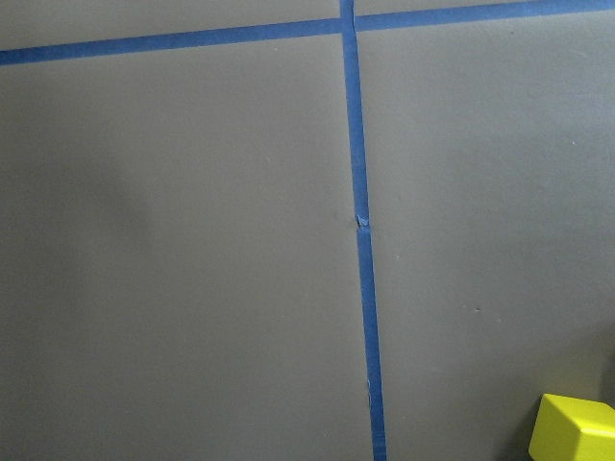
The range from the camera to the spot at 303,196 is 0.316 metres.
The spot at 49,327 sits 0.329 metres from the camera.
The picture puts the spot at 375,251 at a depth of 0.320 metres.
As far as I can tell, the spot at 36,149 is 0.315 metres from the camera.
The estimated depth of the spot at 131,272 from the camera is 0.324 metres.
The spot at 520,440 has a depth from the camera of 0.334 metres.
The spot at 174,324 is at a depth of 0.328 metres.
